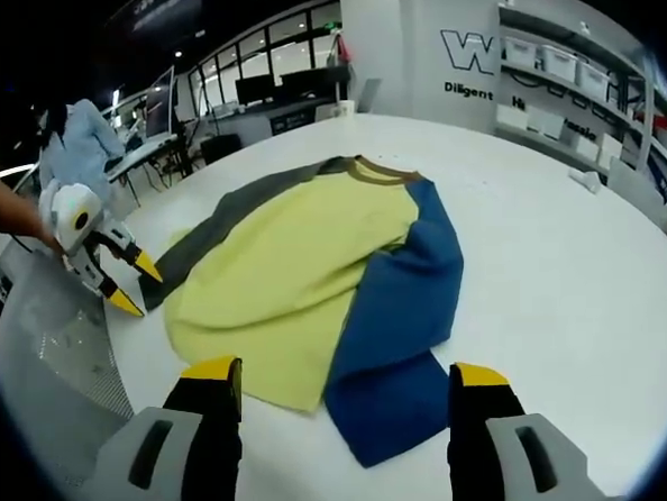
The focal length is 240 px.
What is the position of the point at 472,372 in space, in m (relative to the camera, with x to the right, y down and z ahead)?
(0.057, 0.050, 0.076)

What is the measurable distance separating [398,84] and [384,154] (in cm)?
216.8

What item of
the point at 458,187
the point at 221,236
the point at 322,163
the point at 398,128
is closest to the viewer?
the point at 221,236

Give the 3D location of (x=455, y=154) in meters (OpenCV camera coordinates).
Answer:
(0.308, -0.246, 0.512)

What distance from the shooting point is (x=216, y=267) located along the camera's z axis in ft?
0.852

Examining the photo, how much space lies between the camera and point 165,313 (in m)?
0.213

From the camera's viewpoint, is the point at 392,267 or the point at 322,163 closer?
the point at 392,267

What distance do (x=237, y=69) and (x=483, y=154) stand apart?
18.213 feet

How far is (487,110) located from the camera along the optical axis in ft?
5.639

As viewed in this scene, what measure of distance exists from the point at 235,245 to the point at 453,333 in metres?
0.265

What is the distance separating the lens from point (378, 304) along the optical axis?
19.5cm

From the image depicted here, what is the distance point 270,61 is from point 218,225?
4.692 m

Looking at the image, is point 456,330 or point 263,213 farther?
point 263,213

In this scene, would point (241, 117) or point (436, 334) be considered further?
point (241, 117)

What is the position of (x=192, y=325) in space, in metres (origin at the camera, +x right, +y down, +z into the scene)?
(-0.142, 0.074, 0.200)

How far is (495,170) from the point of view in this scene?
0.439m

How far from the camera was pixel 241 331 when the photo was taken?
19.3 centimetres

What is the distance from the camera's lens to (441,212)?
0.959 ft

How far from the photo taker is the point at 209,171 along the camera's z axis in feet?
1.918

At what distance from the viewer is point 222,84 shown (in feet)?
13.912

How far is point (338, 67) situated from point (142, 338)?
276.3 cm

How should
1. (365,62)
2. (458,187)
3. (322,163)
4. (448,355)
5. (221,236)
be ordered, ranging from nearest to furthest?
(448,355) < (221,236) < (458,187) < (322,163) < (365,62)

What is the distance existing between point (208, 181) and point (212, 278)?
379mm
